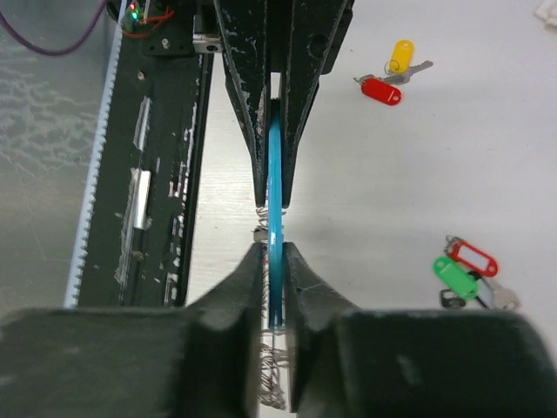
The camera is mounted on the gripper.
- straight-line distance the surface at (190, 58) to the surface at (450, 249): 38.4 cm
- straight-line distance the surface at (150, 102) to the surface at (338, 231): 28.1 cm
- straight-line distance the surface at (65, 46) to the surface at (102, 169): 19.8 cm
- the surface at (65, 46) distance to camera: 46.1 cm
- larger camera distance the surface at (450, 249) or the surface at (102, 169): the surface at (102, 169)
- the surface at (190, 58) camera distance: 43.5 cm
- depth at the surface at (3, 265): 39.5 cm
